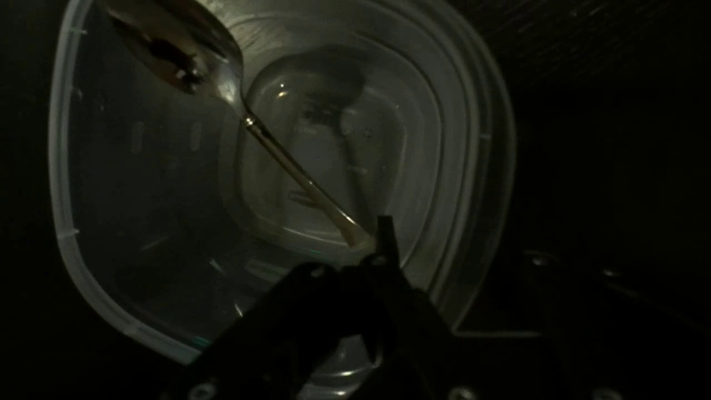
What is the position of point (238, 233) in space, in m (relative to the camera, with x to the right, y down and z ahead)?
(-0.063, 0.016, 0.213)

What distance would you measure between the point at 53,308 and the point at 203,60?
254mm

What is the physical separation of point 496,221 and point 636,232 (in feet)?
0.318

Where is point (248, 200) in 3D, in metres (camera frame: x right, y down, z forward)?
(-0.058, -0.001, 0.214)

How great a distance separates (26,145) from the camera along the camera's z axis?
268 millimetres

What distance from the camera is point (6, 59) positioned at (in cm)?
25.5

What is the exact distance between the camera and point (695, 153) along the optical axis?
0.602 feet

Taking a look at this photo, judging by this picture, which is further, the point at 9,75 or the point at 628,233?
the point at 9,75

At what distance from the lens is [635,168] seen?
0.190m

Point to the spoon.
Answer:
[229, 89]

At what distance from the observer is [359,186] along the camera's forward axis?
0.682ft

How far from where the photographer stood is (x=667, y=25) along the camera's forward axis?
0.572 ft

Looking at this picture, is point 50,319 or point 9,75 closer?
point 9,75

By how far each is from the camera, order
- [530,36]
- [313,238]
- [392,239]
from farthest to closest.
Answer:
1. [313,238]
2. [530,36]
3. [392,239]

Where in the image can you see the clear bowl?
[150, 195]

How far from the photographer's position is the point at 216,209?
0.682 feet

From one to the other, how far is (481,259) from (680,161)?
11.2 cm

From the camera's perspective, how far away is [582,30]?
0.182 meters

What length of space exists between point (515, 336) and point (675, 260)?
0.152 m
